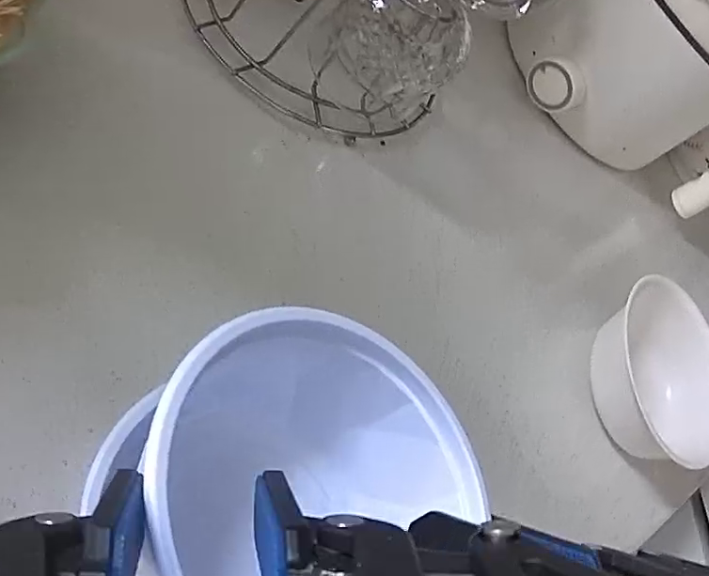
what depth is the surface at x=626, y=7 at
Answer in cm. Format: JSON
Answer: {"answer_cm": 42.2}
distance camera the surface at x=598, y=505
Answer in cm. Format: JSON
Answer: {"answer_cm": 39.0}
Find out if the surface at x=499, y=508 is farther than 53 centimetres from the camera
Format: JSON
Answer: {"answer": false}
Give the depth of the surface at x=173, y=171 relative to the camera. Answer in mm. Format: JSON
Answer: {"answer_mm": 319}
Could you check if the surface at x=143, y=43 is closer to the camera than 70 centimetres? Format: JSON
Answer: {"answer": true}
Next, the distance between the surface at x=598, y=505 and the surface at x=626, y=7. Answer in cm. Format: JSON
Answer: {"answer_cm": 31.2}
